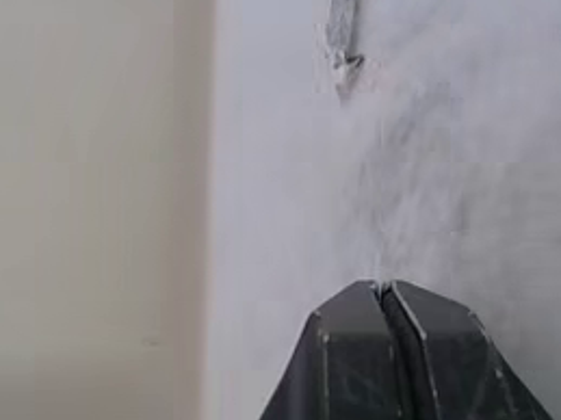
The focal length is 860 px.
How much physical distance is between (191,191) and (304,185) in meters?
0.06

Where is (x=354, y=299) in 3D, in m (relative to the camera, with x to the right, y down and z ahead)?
(0.007, 0.009, 0.080)

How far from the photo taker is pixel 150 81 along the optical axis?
196 mm

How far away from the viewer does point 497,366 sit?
0.07 metres

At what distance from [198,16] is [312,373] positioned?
0.491ft

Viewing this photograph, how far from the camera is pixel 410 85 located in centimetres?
11.4

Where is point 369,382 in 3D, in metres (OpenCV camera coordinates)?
(0.007, 0.014, 0.070)

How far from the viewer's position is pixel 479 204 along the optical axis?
0.319ft

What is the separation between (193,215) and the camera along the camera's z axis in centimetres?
17.5

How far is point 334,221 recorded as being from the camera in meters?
0.12

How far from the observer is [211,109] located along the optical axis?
0.19 m

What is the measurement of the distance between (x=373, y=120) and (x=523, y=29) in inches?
0.93

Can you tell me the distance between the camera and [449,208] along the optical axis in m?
0.10

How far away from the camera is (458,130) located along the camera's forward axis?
0.10 metres

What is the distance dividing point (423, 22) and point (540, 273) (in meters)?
0.04

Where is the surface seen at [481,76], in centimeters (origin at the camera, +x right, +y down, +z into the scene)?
(2.4, -1.6, 10.4)
